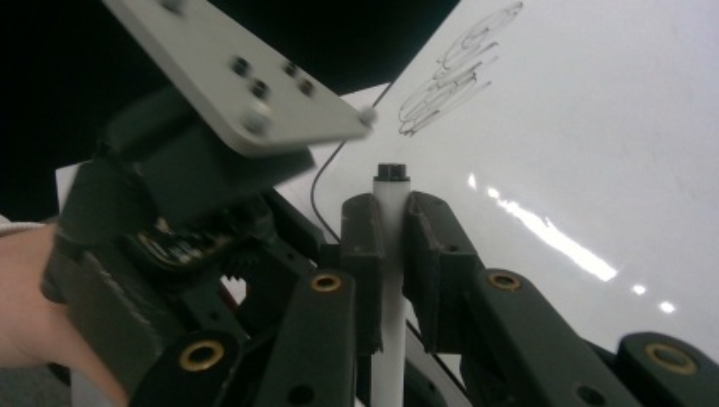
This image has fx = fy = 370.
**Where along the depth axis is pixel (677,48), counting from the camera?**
Roughly 199 mm from the viewpoint.

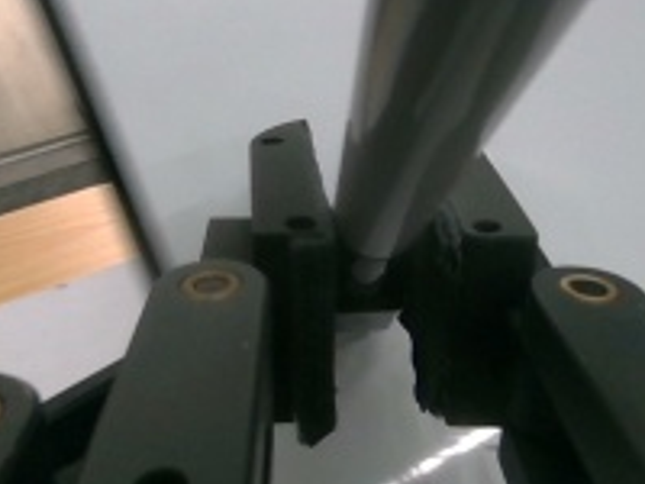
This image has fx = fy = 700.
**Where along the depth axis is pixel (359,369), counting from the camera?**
Roughly 109 mm from the viewpoint.

